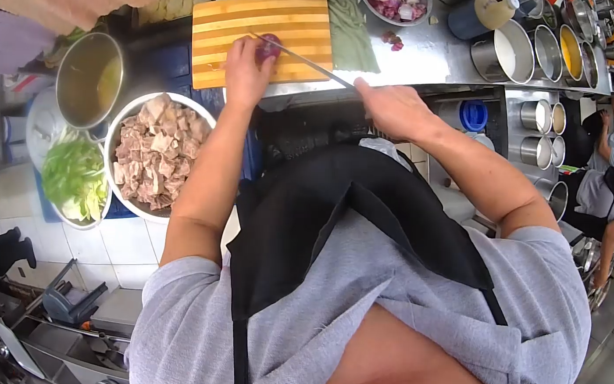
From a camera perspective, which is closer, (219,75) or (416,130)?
(416,130)

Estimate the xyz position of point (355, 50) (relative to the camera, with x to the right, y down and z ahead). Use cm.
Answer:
(10.9, -31.0, 53.1)

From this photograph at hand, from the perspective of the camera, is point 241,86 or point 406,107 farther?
point 241,86

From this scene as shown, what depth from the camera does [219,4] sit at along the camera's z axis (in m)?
0.46

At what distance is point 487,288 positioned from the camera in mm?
171

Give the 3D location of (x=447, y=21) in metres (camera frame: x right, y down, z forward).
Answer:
(0.376, -0.440, 0.535)

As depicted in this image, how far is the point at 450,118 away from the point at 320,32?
3.351ft

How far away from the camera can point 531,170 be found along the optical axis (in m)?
0.80

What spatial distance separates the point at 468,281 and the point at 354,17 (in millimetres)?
573

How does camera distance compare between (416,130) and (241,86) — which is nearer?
(416,130)

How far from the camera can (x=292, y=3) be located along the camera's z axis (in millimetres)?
472

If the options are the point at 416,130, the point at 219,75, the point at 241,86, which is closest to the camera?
the point at 416,130

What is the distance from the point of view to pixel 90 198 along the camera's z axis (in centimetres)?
69.7

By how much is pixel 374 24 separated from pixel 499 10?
1.003 ft

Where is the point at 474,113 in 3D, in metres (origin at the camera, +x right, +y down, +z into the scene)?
(0.812, -0.360, 1.079)

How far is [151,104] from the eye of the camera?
21.94 inches

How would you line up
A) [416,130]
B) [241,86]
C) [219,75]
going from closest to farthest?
[416,130]
[241,86]
[219,75]

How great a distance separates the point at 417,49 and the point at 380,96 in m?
0.30

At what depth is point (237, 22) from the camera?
1.554ft

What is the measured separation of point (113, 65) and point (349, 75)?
0.74m

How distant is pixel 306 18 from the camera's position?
0.48m

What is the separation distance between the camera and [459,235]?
24.5 centimetres

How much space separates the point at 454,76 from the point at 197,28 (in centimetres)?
64.0
